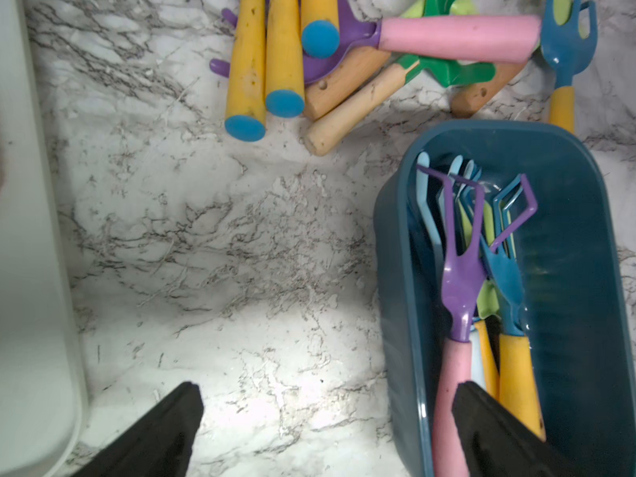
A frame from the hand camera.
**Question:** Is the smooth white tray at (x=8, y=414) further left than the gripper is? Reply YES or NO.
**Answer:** YES

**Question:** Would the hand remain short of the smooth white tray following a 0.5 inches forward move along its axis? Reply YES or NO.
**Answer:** YES

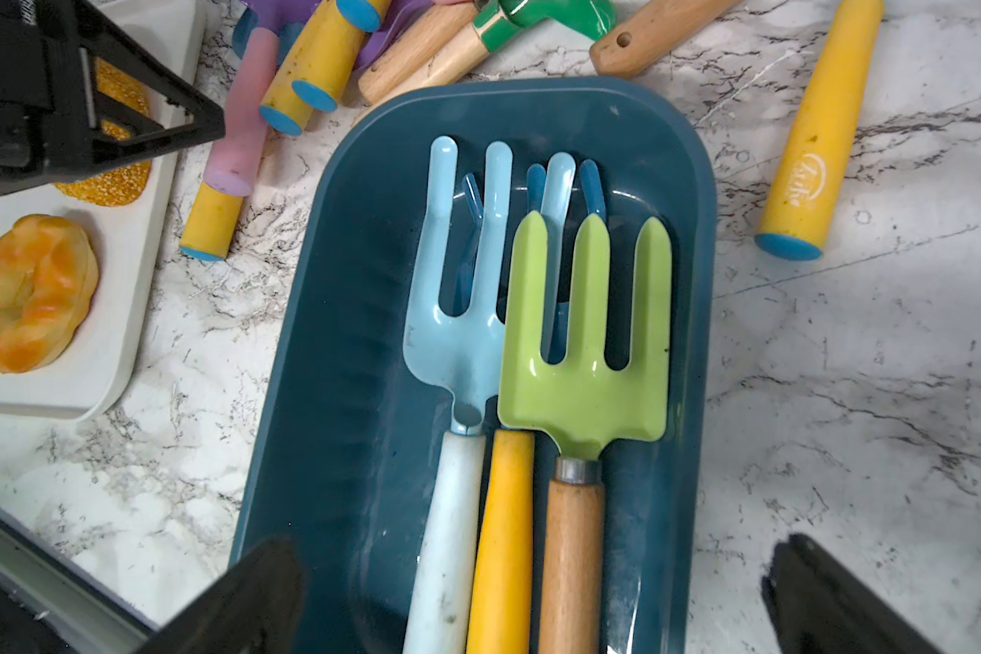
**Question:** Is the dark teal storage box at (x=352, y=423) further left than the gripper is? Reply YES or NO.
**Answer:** YES

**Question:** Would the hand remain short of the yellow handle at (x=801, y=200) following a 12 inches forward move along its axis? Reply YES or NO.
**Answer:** NO

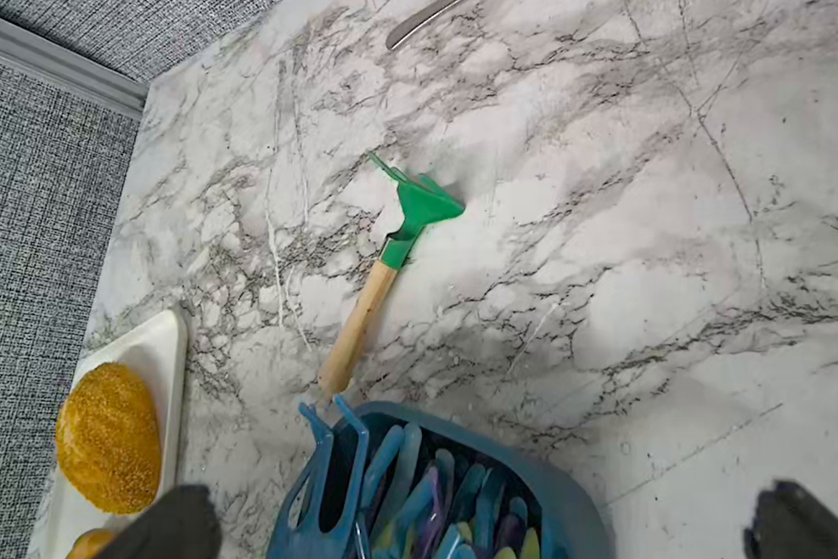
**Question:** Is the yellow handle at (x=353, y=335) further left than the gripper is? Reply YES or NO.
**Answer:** YES

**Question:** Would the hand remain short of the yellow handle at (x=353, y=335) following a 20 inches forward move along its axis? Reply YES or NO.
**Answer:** NO

